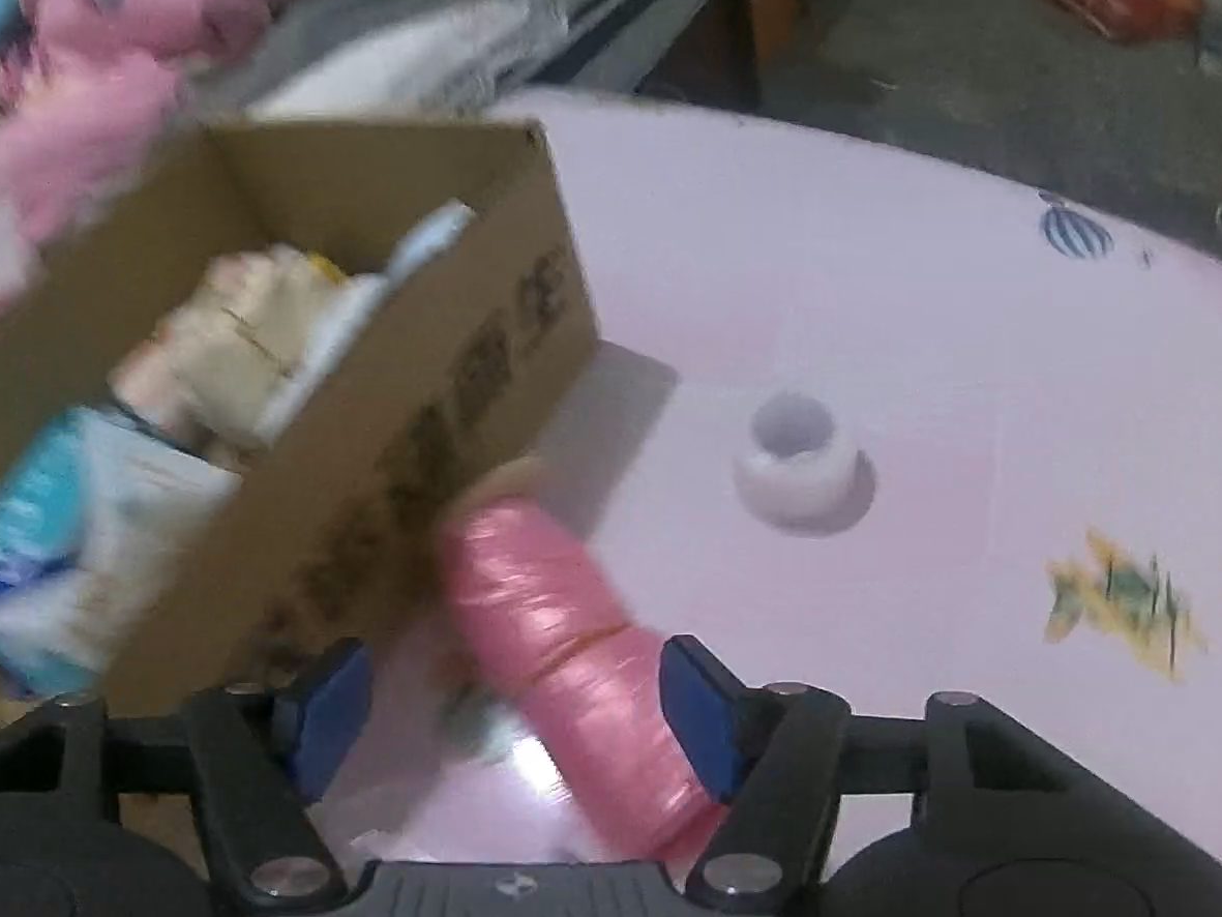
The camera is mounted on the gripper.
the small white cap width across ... 0.045 m
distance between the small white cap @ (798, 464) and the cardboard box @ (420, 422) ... 0.125 m
